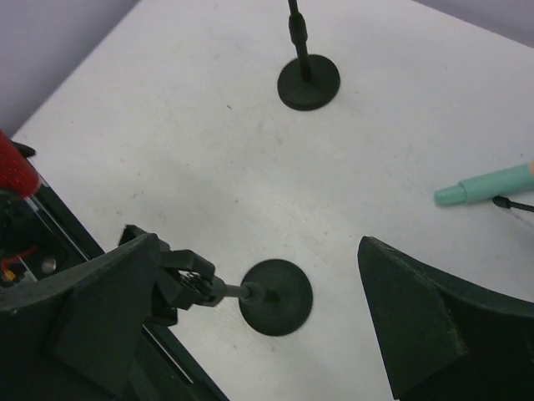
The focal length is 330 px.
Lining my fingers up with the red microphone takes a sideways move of 0.220 meters to the left.
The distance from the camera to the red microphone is 0.295 meters.
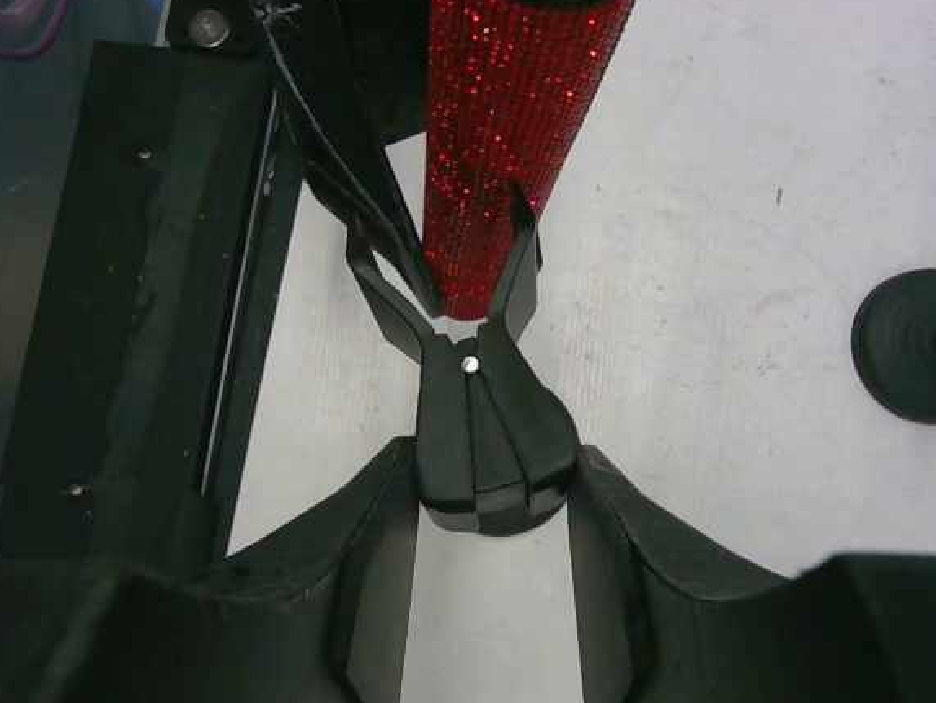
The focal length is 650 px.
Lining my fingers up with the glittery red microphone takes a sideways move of 0.006 meters to the right.
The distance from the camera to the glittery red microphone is 0.136 meters.
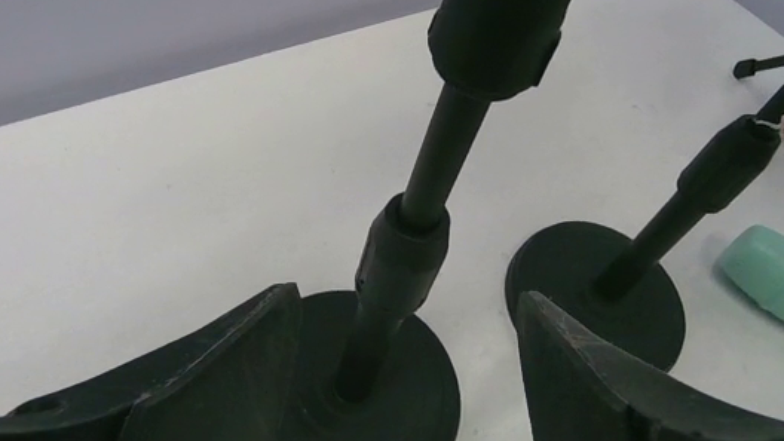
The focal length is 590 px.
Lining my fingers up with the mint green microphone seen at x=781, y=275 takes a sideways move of 0.223 meters to the right.
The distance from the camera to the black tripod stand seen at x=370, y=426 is 0.261 meters.
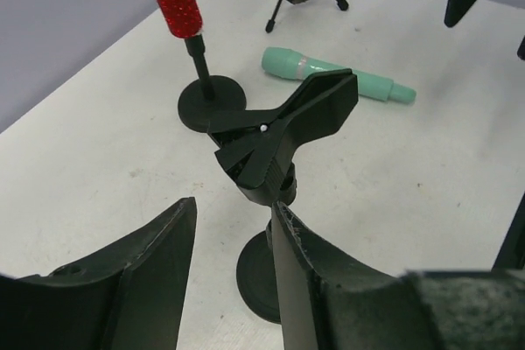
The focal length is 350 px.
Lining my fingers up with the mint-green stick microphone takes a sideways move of 0.061 meters to the right.
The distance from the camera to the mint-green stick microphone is 0.531 meters.
